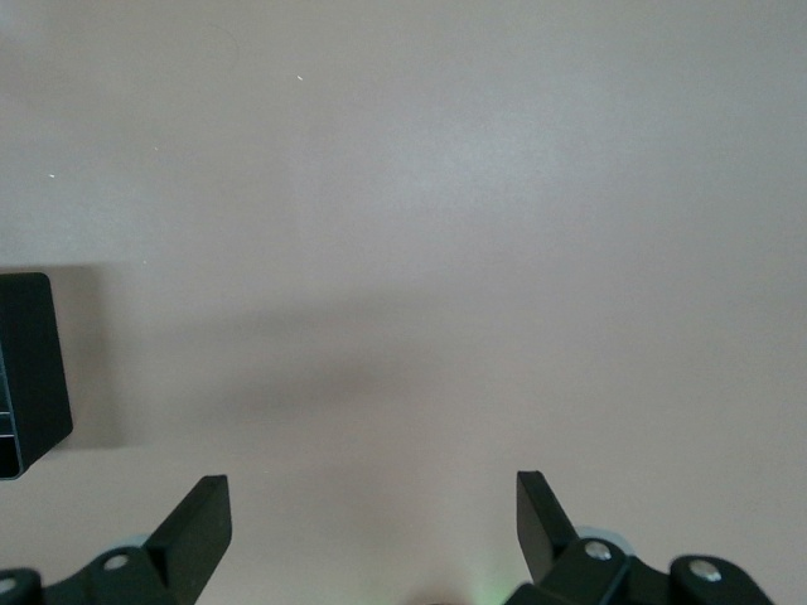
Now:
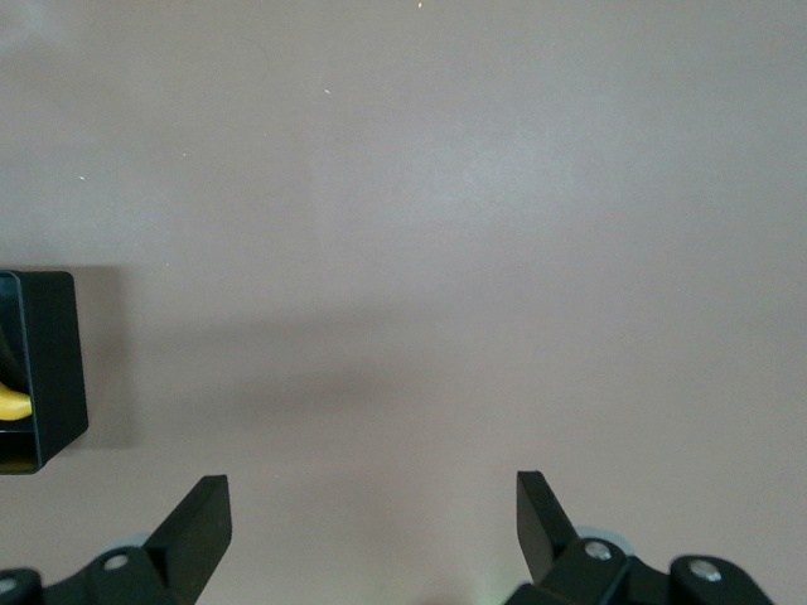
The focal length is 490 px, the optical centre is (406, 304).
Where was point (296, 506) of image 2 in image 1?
[287, 501]
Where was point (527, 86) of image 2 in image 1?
[506, 65]
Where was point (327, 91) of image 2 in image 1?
[299, 77]
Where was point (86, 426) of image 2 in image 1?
[70, 429]
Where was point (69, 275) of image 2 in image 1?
[45, 276]
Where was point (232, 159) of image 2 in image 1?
[205, 151]
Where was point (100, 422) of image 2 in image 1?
[84, 424]
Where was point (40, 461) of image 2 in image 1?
[22, 465]
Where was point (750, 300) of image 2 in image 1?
[742, 279]
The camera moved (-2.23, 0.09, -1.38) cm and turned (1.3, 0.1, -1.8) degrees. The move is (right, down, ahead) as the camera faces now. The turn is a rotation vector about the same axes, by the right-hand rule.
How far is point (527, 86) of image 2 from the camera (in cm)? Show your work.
In image 1: (506, 65)
Lens distortion: small
Without the rotation = (506, 65) rotated by (-1.3, -0.1, 1.8) degrees = (511, 82)
Disparity in x = 511 - 527 = -16 px
Pixels from centre = 511 - 406 = 105 px
Depth = (focal length × move right - pixels from centre × move ahead) / disparity = (490 × (-2.23) - 105 × (-1.38)) / (-16) = (-1092.7 - (-144.9)) / (-16) = -947.8 / (-16) = 59.2 cm
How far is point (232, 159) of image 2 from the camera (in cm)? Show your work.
In image 1: (205, 151)
Lens distortion: small
Without the rotation = (205, 151) rotated by (-1.3, -0.1, 1.8) degrees = (210, 157)
Disparity in x = 210 - 232 = -22 px
Pixels from centre = 210 - 406 = -196 px
Depth = (focal length × move right - pixels from centre × move ahead) / disparity = (490 × (-2.23) - (-196) × (-1.38)) / (-22) = (-1092.7 - 270.48) / (-22) = -1363.18 / (-22) = 62.0 cm
